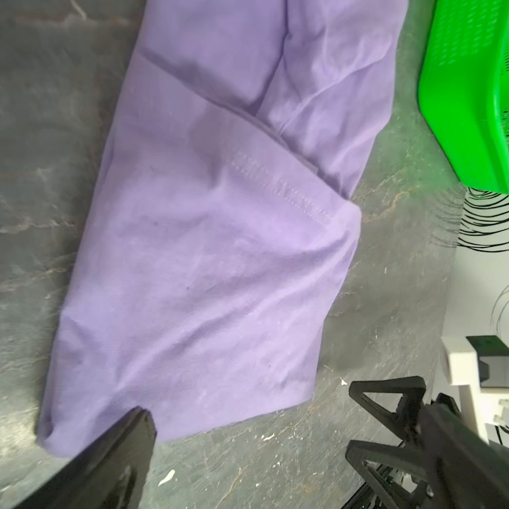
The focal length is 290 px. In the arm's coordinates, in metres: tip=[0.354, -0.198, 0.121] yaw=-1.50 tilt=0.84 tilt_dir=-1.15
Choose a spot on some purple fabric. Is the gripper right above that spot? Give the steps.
Purple fabric: pixel (218, 248)
Spot straight below the gripper: (170, 334)
Error right in the picture ≈ 0.029 m
Error up in the picture ≈ 0.041 m
Picture right, in the arm's axes = (cos(yaw), sin(yaw)) = (cos(-1.50), sin(-1.50)) = (0.071, -0.997)
Picture up, in the arm's axes = (-sin(yaw), cos(yaw)) = (0.997, 0.071)
Move = error right × picture right + error up × picture up = 0.029 × (0.071, -0.997) + 0.041 × (0.997, 0.071) = (0.043, -0.026) m
Goal = tip + move = (0.354, -0.198) + (0.043, -0.026) = (0.397, -0.224) m
Distance to move = √(0.043² + (-0.026)²) = 0.050 m
Lined up (within 0.02 m)? 0.050 ≥ 0.02, so no
